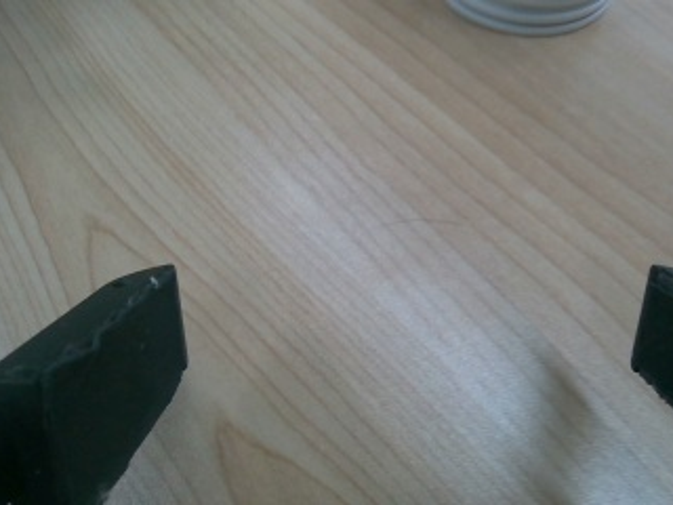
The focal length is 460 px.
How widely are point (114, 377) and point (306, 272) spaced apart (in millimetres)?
64

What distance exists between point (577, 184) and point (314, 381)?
98mm

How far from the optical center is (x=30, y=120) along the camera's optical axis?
15.9 cm

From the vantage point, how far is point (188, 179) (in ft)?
0.472

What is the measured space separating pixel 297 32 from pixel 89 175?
0.297 feet

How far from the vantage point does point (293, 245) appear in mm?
131

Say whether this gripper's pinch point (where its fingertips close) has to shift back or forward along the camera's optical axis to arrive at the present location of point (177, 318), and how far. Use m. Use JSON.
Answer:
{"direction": "back", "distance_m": 0.025}

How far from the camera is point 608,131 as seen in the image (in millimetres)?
145

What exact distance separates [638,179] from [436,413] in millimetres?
97

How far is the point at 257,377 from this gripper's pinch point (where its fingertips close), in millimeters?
42

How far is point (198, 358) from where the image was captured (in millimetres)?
117

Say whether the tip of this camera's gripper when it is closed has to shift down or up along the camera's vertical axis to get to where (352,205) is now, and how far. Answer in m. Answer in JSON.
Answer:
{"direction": "up", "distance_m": 0.023}

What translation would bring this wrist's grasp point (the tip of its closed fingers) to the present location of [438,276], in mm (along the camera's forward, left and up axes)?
(12, -12, 2)

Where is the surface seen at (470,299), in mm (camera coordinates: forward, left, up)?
(120, -36, -13)

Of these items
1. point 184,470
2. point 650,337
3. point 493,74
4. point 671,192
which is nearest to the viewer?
point 650,337

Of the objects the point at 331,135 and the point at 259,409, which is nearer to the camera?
the point at 259,409

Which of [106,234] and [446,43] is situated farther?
[446,43]

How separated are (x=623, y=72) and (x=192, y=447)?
18.2 centimetres

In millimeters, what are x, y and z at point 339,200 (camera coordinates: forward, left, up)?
(137, -1, 15)

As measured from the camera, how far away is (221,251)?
0.131 metres

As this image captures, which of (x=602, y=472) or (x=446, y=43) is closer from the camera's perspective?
(x=602, y=472)

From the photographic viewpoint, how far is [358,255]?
0.420 feet

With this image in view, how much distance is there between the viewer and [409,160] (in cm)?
14.3

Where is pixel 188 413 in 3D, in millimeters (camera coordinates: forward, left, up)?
(111, 35, -38)

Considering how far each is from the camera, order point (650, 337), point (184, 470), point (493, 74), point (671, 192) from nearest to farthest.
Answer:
point (650, 337)
point (184, 470)
point (671, 192)
point (493, 74)

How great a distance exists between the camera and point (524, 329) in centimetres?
11.5

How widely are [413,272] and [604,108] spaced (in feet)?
0.304
